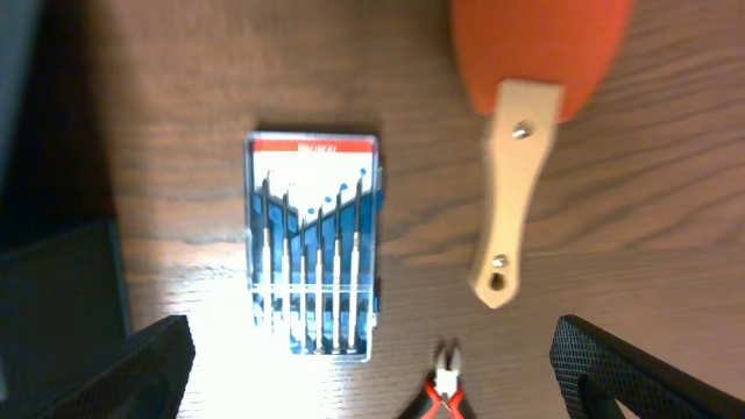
Looking from the camera, on which side of the screwdriver at pixel 319,225 would you find the pliers at pixel 444,390, right or left?
right

If the photo is cropped starting at the lower edge, would the pliers at pixel 444,390 be removed before the screwdriver at pixel 319,225?
yes

To decrease the gap between the pliers at pixel 444,390 and the screwdriver at pixel 319,225 by moving only the pliers at pixel 444,390, do I sweep it right or left in the image?
left

